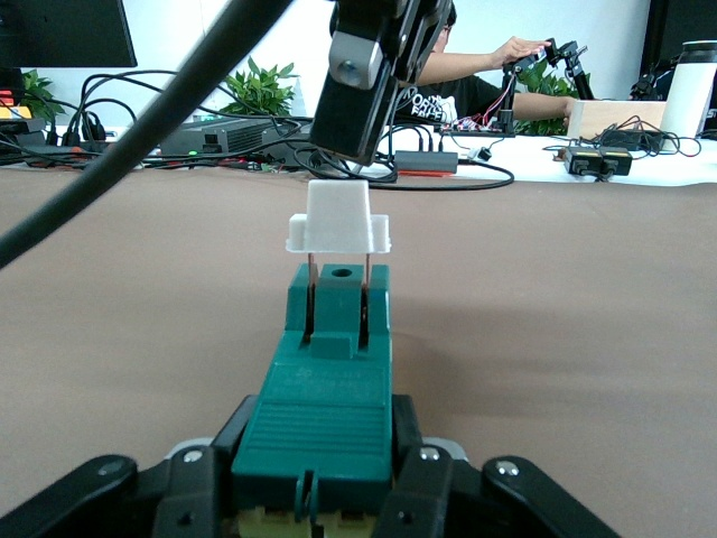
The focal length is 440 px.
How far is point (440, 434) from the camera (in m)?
0.167
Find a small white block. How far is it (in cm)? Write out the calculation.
Location: (336, 219)
Edges: (292, 216), (387, 216)
Apparent span = 387 − 292 = 95 px
Physical span ≈ 3.8 cm
Depth = focal length × physical span ÷ apparent span = 440 × 3.8 ÷ 95 = 17.6 cm
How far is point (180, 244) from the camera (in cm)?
35.7
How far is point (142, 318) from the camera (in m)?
0.247
